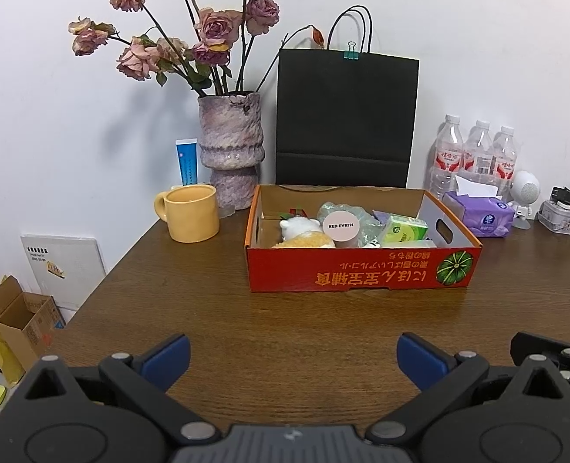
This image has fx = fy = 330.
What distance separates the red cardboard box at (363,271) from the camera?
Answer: Roughly 40.9 centimeters.
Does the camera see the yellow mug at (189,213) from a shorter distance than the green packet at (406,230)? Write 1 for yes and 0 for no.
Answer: 0
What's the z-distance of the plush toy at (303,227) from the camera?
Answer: The camera is 46.9 centimeters from the plush toy at (303,227).
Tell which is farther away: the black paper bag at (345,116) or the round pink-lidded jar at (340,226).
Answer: The more distant is the black paper bag.
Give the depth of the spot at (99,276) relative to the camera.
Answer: About 95.7 centimeters from the camera.
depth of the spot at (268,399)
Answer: It's about 27.7 centimeters away.
